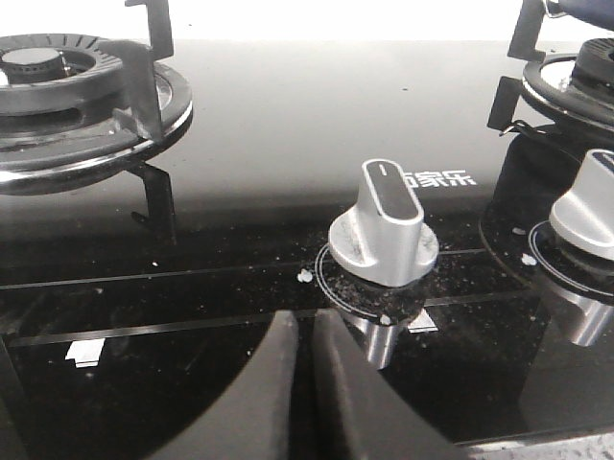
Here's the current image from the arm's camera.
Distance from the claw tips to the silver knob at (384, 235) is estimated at 6.3 centimeters.
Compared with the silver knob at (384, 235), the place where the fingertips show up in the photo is lower.
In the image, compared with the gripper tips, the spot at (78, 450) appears lower.
